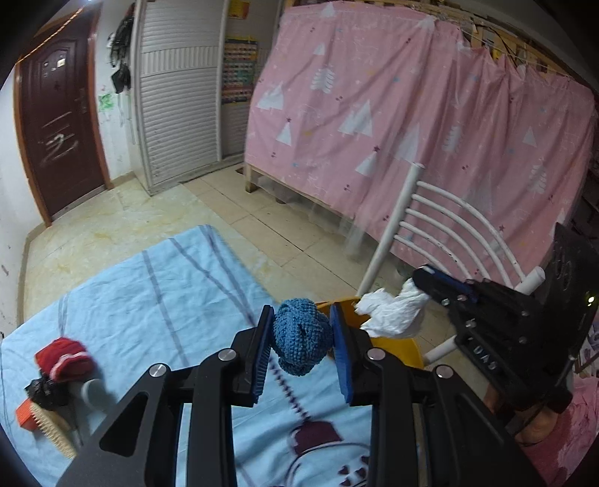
**Question:** To grasp the blue knitted ball at pixel [302, 332], what opening width is needed? In meters, please.
**Answer:** 0.031

**Question:** Tell me the distance from the camera to the blue knitted ball at pixel [302, 332]. In meters, please.
**Answer:** 0.098

